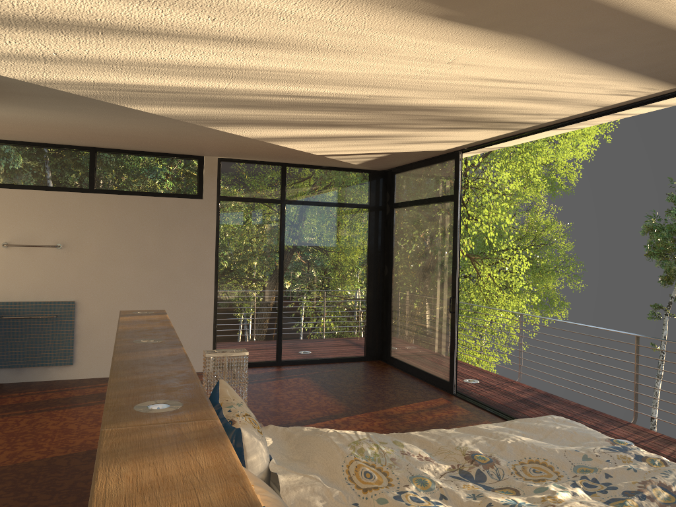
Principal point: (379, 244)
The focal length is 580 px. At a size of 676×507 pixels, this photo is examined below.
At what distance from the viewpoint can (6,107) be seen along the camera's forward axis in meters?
2.63

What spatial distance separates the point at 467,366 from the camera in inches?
289

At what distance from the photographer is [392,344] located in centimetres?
734

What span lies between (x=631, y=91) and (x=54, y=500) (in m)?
4.04

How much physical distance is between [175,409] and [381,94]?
1.58 m

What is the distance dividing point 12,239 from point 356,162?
3.59 metres

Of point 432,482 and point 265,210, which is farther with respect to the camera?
point 265,210

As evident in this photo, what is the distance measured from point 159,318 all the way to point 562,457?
264cm

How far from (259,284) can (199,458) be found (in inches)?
227

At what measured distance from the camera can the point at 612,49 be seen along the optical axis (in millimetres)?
2267

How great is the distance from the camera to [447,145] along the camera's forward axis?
5.33 metres

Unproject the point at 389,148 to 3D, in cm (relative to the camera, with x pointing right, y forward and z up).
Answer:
(9, 496, 82)

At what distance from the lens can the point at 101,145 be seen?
580cm

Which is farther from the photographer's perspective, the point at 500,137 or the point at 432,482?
the point at 500,137

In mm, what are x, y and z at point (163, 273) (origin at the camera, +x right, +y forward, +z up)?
(-2406, 6515, -322)

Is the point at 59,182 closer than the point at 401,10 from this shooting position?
No

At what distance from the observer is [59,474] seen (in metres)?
3.67

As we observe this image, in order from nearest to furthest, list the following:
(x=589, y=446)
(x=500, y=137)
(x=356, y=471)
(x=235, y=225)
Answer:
(x=356, y=471) < (x=589, y=446) < (x=500, y=137) < (x=235, y=225)

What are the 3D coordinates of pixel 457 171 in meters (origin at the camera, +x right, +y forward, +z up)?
(0.81, 5.96, 0.75)

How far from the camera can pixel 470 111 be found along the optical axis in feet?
11.2

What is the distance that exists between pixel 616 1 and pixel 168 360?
213 centimetres

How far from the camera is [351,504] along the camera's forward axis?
1955mm

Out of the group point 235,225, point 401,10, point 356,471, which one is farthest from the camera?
point 235,225
